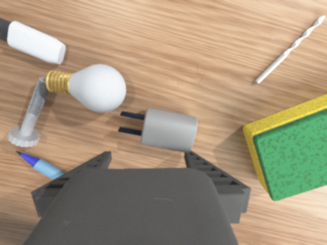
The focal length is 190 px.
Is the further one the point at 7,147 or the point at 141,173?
the point at 7,147

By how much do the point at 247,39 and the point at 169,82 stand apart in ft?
0.194

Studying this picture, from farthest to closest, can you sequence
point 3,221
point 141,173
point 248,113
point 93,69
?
1. point 3,221
2. point 248,113
3. point 93,69
4. point 141,173

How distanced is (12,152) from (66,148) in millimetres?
45

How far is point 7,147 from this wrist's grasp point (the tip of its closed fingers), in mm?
117

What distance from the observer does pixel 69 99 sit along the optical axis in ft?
0.465

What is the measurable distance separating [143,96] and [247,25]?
0.084 m

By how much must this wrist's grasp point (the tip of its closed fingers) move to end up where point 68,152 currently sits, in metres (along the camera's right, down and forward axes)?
(-0.067, -0.001, 0.007)

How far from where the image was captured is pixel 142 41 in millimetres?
127

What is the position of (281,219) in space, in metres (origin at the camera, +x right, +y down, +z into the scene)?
(0.117, 0.096, 0.189)

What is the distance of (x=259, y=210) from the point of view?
185mm

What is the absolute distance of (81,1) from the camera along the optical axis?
11.8cm

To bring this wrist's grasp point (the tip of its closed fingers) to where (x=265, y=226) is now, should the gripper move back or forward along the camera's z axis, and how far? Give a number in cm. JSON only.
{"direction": "forward", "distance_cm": 4.1}

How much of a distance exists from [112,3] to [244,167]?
160mm

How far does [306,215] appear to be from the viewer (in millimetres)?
187

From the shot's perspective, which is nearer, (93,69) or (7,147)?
(93,69)

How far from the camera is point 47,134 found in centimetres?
15.3

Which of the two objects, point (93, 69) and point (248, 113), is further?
point (248, 113)

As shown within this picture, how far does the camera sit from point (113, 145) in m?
0.157

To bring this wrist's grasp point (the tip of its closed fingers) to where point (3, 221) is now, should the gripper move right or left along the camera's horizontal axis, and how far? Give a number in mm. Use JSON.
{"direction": "left", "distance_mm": 147}

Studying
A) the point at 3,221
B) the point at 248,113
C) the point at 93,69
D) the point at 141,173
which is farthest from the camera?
the point at 3,221

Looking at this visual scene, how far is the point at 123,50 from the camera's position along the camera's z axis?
12.9cm

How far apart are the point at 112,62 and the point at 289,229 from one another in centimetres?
23.3

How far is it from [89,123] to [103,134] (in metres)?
0.013

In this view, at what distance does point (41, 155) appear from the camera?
0.160 meters

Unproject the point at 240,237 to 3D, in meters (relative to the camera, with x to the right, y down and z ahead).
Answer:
(0.081, 0.121, 0.198)

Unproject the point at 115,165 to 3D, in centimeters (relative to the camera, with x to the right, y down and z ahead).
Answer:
(-4.2, 3.7, 16.4)
